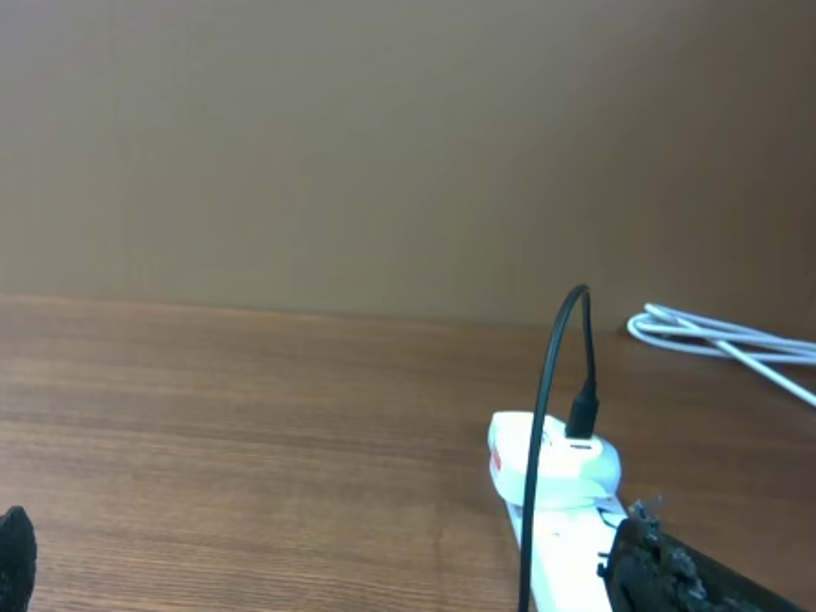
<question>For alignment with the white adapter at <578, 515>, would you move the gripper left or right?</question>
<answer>right</answer>
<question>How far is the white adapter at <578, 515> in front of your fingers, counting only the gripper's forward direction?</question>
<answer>19.0 centimeters</answer>
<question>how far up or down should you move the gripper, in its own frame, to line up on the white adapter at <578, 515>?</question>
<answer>16.4 centimeters down</answer>
